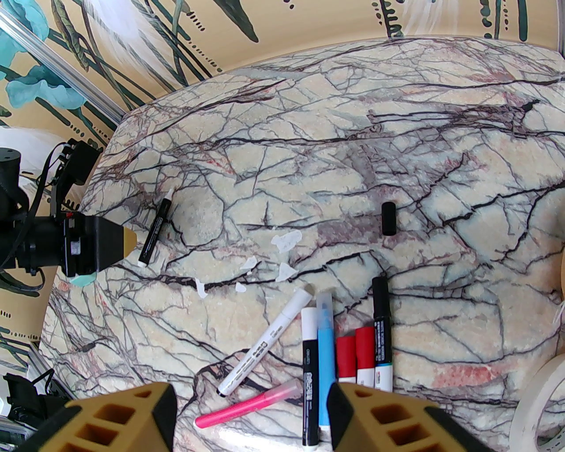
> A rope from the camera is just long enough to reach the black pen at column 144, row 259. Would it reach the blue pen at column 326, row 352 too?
yes
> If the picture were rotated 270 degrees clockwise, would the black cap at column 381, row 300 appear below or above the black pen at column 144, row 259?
above
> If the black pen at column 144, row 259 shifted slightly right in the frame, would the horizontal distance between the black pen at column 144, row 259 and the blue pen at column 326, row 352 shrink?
yes
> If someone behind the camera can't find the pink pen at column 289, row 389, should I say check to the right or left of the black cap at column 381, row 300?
left
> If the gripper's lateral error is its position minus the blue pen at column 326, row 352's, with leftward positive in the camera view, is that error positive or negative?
positive
